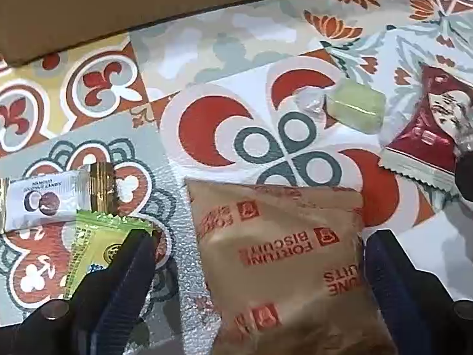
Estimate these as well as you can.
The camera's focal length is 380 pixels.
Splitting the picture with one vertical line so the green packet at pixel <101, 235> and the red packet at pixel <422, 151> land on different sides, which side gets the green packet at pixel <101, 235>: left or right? left
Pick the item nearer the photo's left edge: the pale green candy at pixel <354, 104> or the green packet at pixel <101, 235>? the green packet
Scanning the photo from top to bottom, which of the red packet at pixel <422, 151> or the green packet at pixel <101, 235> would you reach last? the green packet
